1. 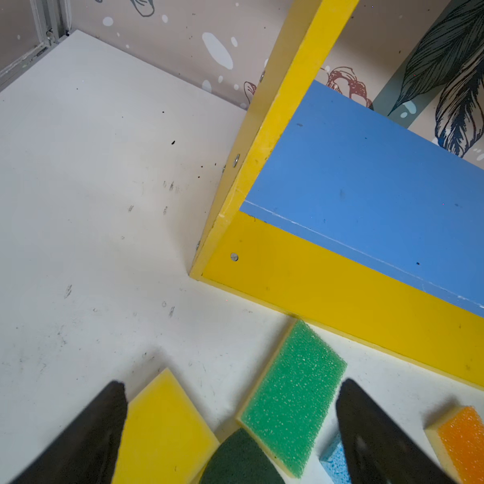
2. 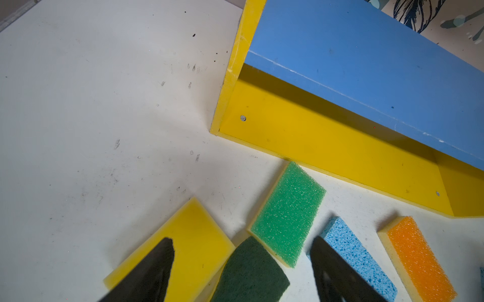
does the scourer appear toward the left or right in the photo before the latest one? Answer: left
